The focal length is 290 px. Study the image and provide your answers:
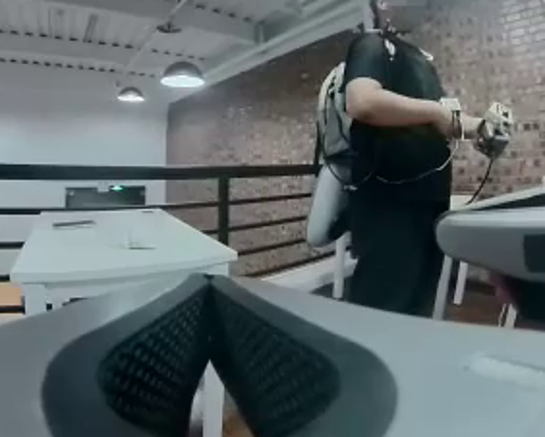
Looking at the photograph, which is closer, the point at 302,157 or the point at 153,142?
the point at 302,157

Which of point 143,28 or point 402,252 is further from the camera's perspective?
point 143,28

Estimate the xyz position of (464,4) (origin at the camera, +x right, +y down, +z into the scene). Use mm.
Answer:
(1637, -1524, 1785)

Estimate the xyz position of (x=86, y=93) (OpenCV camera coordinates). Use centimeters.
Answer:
(-377.3, -239.9, 473.7)

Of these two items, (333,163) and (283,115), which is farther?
(283,115)

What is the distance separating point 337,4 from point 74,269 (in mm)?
3174

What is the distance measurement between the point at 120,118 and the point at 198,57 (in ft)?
7.151

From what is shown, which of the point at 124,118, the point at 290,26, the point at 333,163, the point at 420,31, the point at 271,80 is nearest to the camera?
the point at 333,163

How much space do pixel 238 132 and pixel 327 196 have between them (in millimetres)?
3387

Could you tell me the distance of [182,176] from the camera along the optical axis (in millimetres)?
1639

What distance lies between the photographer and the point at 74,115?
4691 mm

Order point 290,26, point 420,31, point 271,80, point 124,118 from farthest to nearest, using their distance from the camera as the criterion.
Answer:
1. point 124,118
2. point 271,80
3. point 290,26
4. point 420,31

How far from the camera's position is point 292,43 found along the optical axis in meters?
3.181

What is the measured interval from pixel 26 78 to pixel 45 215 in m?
5.296

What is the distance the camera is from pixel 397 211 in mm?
1051

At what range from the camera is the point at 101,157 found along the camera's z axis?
5.276 m

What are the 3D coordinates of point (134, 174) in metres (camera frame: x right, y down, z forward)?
(-0.735, -0.209, 1.440)

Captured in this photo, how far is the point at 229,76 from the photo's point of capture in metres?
4.353

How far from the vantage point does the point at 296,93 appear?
10.920 feet

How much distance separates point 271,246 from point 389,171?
1283mm

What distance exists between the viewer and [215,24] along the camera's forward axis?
3.130 m

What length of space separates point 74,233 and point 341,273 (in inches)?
71.93

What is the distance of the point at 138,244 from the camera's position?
31.78 inches
